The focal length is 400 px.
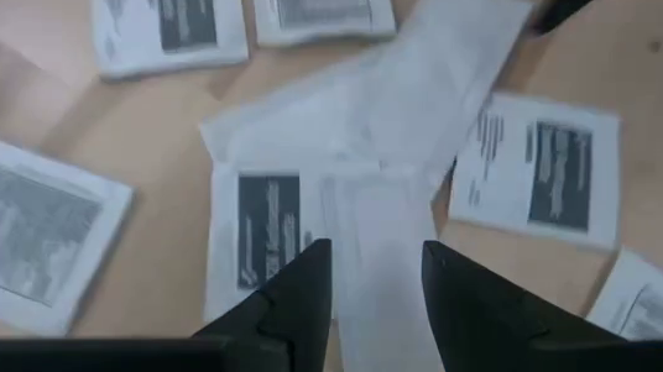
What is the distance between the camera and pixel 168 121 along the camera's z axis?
0.460 feet

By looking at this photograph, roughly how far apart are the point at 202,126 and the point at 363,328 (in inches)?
3.38

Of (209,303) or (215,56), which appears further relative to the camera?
(215,56)

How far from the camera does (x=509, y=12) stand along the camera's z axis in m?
0.151

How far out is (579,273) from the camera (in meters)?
0.126

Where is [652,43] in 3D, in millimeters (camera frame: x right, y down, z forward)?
(122, -54, 148)

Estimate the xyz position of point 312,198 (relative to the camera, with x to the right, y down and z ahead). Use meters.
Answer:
(-0.006, 0.004, 0.133)

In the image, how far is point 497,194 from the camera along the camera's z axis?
133 mm

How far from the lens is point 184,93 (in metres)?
0.143

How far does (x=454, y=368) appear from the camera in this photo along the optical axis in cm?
8.3

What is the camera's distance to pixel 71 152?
13.7 centimetres

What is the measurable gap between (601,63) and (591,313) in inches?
3.57

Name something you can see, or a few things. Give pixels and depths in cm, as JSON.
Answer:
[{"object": "narrow white strip packet", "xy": [370, 216], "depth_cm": 13.1}]

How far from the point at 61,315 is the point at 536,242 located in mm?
151

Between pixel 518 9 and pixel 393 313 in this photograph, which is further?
pixel 518 9

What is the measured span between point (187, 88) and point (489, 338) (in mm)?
125

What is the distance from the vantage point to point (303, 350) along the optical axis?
0.067m

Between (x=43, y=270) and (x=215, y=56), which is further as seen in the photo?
(x=215, y=56)
